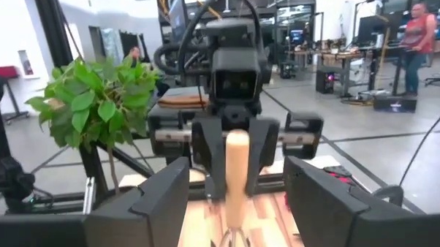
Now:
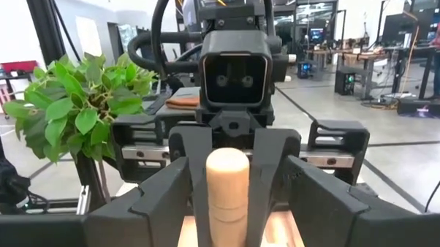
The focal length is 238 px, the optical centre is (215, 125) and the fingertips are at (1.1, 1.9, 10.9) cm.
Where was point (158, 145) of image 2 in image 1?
[180, 130]
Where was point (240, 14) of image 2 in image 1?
[237, 32]
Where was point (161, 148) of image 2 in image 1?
[182, 132]
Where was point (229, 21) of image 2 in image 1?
[229, 38]
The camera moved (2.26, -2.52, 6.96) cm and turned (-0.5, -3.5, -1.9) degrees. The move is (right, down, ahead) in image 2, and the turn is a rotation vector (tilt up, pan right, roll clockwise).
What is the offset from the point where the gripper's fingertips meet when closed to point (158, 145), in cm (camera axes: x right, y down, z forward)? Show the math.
Same point in image 1: (180, 130)
Lens distortion: small
Corrected for the turn = (180, 130) rotated by (0.5, 3.5, 1.9) degrees = (195, 127)
Parallax in x = 195 − 158 = 37 px
Pixels from centre = 195 − 215 = -20 px
Depth = (focal length × move right − pixels from centre × move ahead) ÷ parallax = (238 × 2.26 − (-20) × 6.96) ÷ 37 = (537.88 − (-139.2)) ÷ 37 = 677.08 ÷ 37 = 18.3 cm
Right of the camera = (x − centre x) × depth ÷ focal length = (158 − 215) × 18.3 ÷ 238 = -4.4 cm
Down from the camera = (y − centre y) × depth ÷ focal length = (145 − 125) × 18.3 ÷ 238 = 1.5 cm
Offset = (right, down, depth) − fingertips = (-4.4, 1.5, 18.3) − (1.1, 1.9, 10.9) = (-5.5, -0.4, 7.4) cm
Between the fingers? no
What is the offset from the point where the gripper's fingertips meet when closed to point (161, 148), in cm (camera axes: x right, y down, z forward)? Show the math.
Same point in image 1: (182, 132)
Lens distortion: small
Corrected for the turn = (182, 132) rotated by (0.5, 3.5, 1.9) degrees = (197, 129)
Parallax in x = 197 − 161 = 36 px
Pixels from centre = 197 − 215 = -18 px
Depth = (focal length × move right − pixels from centre × move ahead) ÷ parallax = (238 × 2.26 − (-18) × 6.96) ÷ 36 = (537.88 − (-125.28)) ÷ 36 = 663.16 ÷ 36 = 18.4 cm
Right of the camera = (x − centre x) × depth ÷ focal length = (161 − 215) × 18.4 ÷ 238 = -4.2 cm
Down from the camera = (y − centre y) × depth ÷ focal length = (148 − 125) × 18.4 ÷ 238 = 1.8 cm
Offset = (right, down, depth) − fingertips = (-4.2, 1.8, 18.4) − (1.1, 1.9, 10.9) = (-5.3, -0.1, 7.5) cm
Between the fingers? no
